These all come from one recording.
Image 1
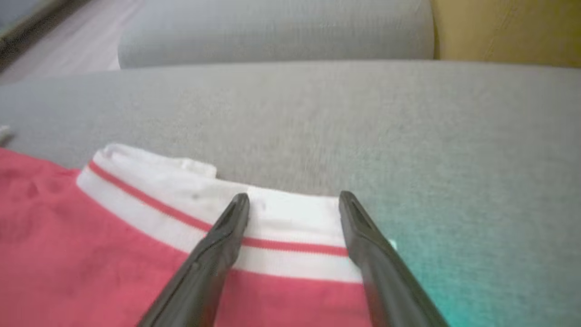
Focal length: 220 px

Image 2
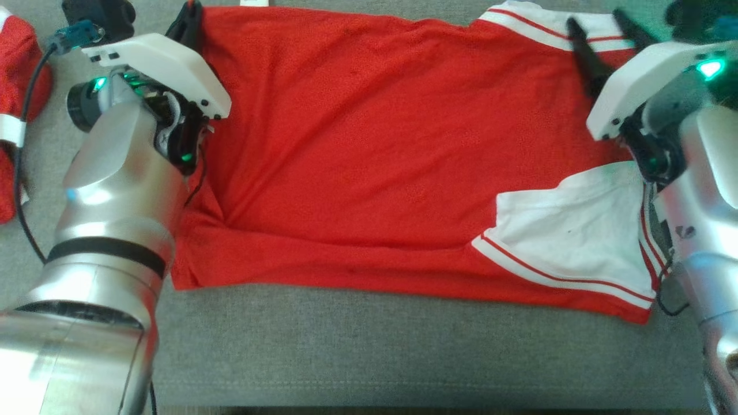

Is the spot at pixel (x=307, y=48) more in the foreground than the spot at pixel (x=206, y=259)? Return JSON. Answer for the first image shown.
{"estimate": false}
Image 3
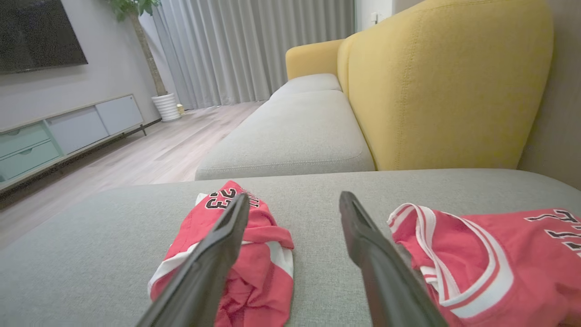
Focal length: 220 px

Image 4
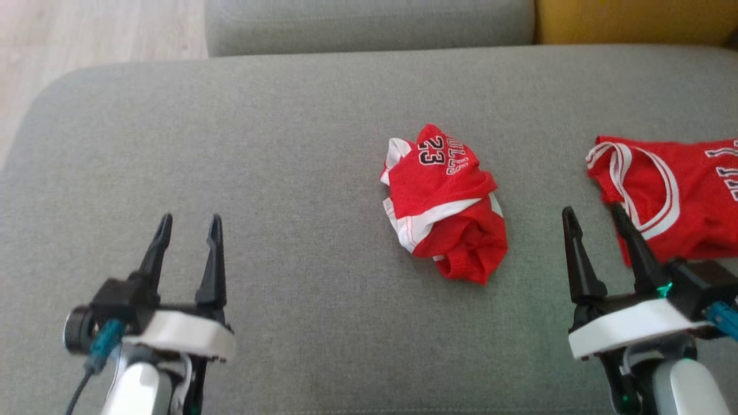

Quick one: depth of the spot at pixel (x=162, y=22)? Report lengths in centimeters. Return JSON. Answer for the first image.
{"estimate_cm": 37.1}
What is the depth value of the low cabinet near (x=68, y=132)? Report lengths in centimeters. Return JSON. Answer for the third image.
{"estimate_cm": 188.9}
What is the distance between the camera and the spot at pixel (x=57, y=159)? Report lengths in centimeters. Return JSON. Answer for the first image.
{"estimate_cm": 16.9}
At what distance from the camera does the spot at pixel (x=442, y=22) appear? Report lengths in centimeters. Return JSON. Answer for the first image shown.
{"estimate_cm": 30.9}
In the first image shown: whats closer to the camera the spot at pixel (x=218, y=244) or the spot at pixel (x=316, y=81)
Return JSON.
{"estimate": "spot at pixel (x=218, y=244)"}
